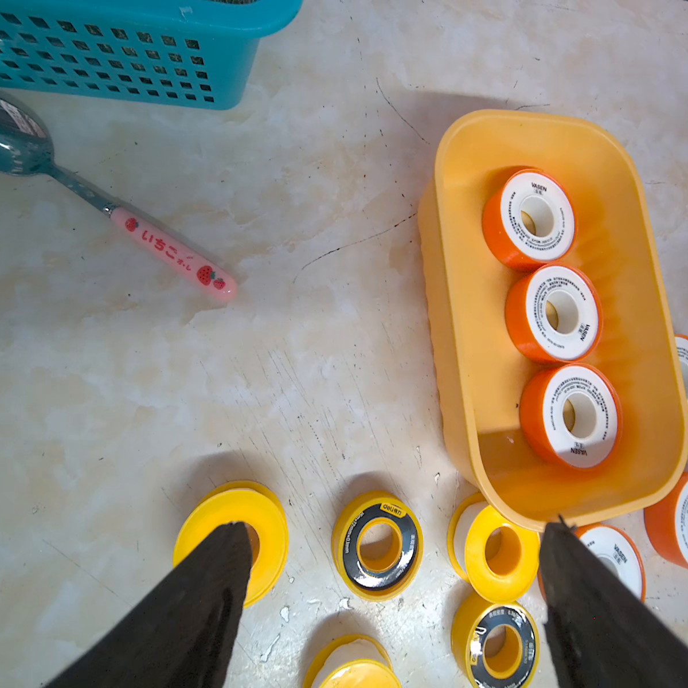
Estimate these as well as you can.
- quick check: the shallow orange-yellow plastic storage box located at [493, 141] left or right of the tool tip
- right
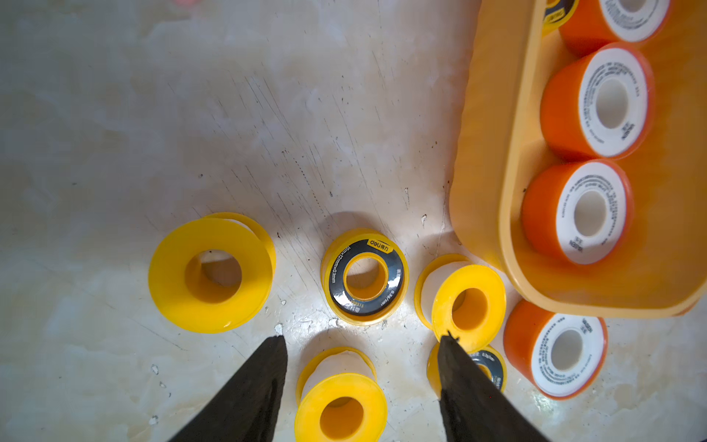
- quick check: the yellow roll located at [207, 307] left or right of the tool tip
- left
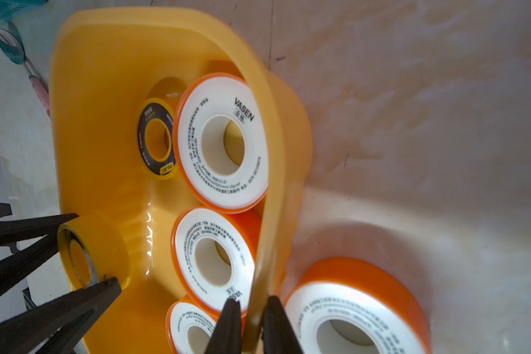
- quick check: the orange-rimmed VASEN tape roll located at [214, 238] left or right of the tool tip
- left
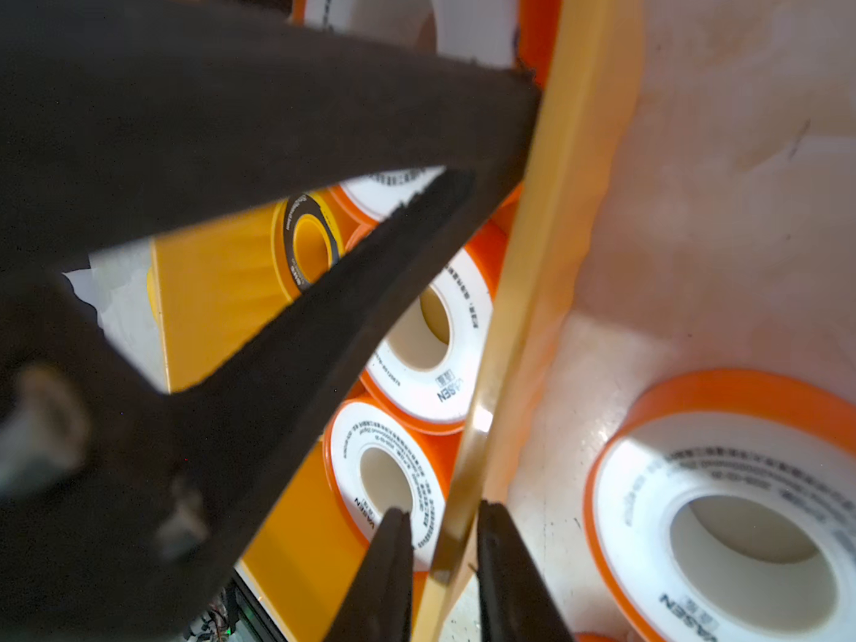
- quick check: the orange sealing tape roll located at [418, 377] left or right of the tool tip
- left
